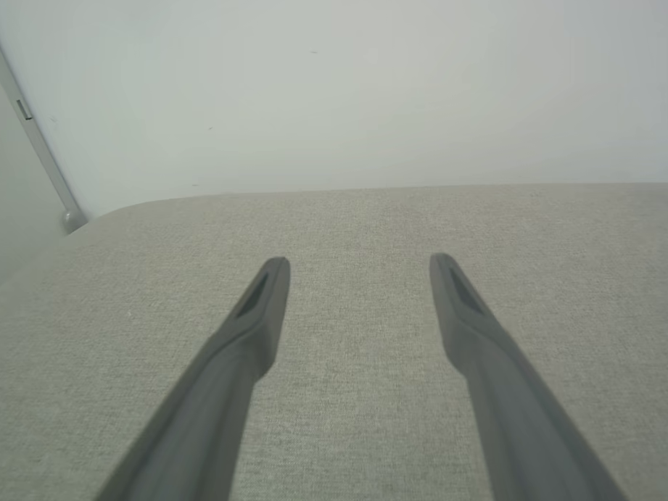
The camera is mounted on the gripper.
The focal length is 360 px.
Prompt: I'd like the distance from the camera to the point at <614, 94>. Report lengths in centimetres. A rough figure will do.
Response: 54 cm

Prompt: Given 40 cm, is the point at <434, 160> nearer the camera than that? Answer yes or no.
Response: no

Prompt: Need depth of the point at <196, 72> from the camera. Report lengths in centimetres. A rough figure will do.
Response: 63 cm

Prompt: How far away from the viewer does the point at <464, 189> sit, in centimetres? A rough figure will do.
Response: 45 cm

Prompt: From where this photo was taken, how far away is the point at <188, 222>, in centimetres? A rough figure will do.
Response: 44 cm

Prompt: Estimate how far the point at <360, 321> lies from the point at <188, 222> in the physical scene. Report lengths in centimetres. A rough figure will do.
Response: 28 cm

